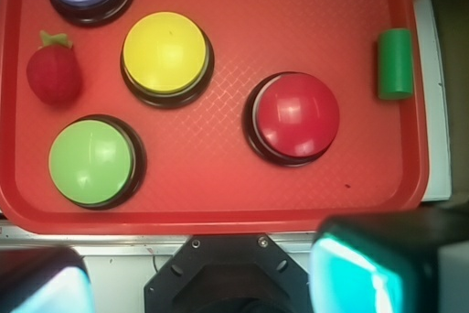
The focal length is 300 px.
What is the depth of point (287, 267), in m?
0.260
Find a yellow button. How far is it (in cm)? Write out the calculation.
Pixel: (165, 49)
Opposite edges: (127, 37), (202, 67)
Span in the image = √((202 - 127)² + (67 - 37)²) = 81 px
Real span ≈ 6.8 cm
Depth = focal length · real span / span in the image = 300 · 6.8 / 81 = 25.2 cm
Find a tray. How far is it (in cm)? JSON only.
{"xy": [315, 20], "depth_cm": 29.3}
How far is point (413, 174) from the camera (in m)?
0.278
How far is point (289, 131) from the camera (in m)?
0.253
